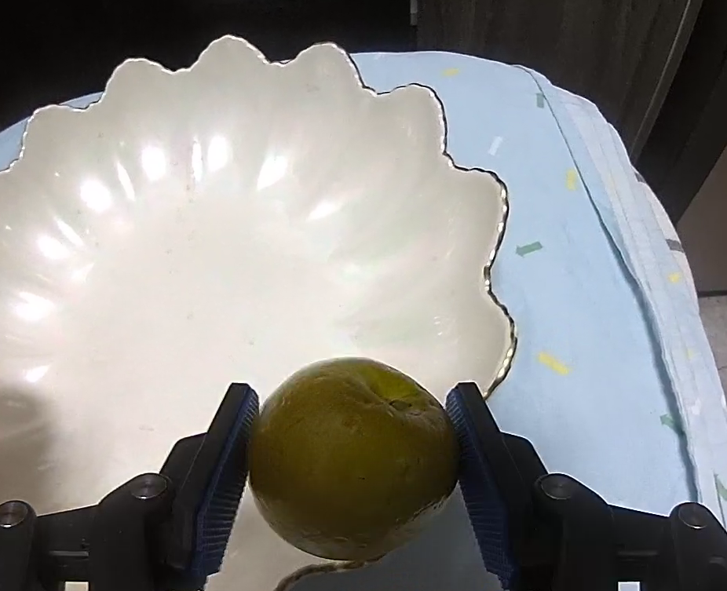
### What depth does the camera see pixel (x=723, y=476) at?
Approximately 0.165 metres

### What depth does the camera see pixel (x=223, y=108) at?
Approximately 0.249 metres

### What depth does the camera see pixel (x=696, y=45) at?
Approximately 0.408 metres

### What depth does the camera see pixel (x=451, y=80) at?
Approximately 0.294 metres

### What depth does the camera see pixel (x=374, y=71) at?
Approximately 0.308 metres

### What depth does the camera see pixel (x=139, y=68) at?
Approximately 0.236 metres

